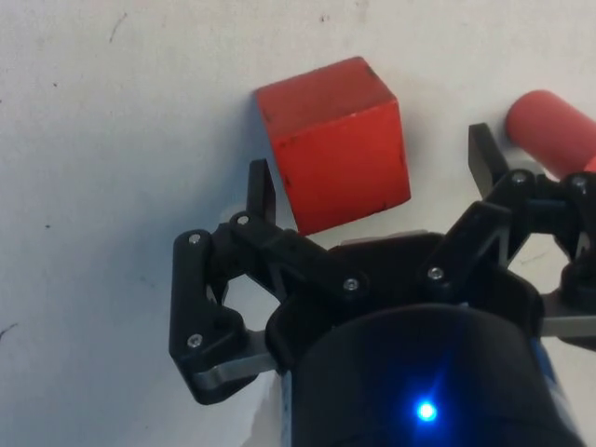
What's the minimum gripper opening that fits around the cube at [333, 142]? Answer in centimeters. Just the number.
4.9
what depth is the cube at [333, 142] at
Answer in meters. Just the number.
0.212
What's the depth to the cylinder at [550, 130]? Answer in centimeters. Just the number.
25.1
